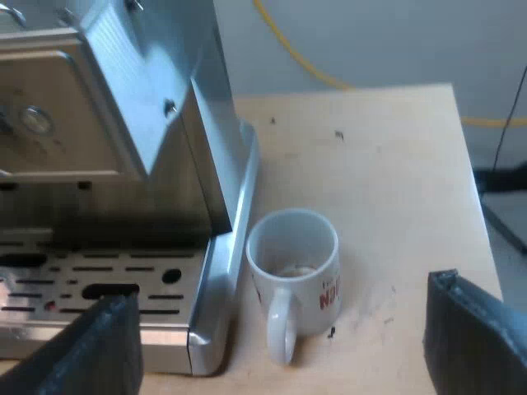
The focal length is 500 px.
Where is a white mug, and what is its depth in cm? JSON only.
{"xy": [293, 243], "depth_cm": 48.5}
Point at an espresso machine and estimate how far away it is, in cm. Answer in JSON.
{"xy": [128, 155], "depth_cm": 30.6}
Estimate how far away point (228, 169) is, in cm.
50.8
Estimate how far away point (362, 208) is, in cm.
58.8
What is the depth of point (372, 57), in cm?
119.9
